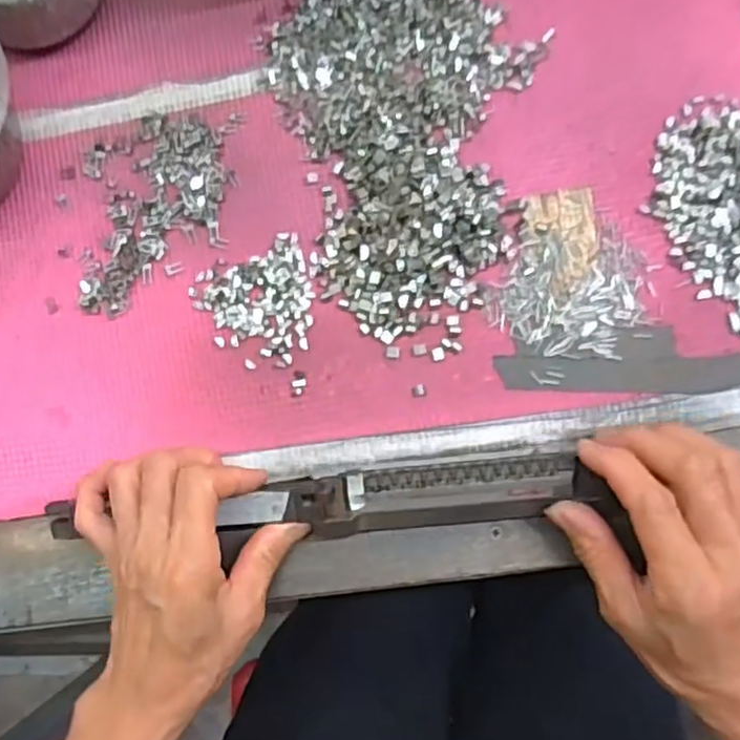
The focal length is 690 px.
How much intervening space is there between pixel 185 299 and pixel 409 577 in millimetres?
195

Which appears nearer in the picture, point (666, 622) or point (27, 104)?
point (666, 622)

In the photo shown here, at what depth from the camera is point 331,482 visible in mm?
347

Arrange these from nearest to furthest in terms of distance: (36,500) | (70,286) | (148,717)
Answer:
(148,717) < (36,500) < (70,286)

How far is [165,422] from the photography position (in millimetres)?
365

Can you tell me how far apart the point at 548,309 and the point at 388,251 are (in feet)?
0.291

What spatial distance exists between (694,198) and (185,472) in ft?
0.972

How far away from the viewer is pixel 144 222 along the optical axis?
0.393 m

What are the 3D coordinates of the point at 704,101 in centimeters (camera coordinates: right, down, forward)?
(17.1, -13.6, 42.2)

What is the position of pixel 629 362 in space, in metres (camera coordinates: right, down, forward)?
(0.129, 0.000, 0.383)

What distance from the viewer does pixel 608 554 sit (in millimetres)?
338

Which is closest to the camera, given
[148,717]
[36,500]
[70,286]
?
[148,717]

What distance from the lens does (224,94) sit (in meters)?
0.420

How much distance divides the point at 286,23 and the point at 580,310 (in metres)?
0.232

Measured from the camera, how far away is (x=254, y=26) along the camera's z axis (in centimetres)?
43.0

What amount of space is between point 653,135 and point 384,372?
7.53 inches

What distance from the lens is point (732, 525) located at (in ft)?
1.034

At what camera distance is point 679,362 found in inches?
15.16

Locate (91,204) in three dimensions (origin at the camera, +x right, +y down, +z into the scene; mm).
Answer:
(-162, -94, 399)

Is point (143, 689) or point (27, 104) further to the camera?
point (27, 104)

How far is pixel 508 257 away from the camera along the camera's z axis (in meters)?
0.395

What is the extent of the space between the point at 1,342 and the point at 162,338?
0.093 metres
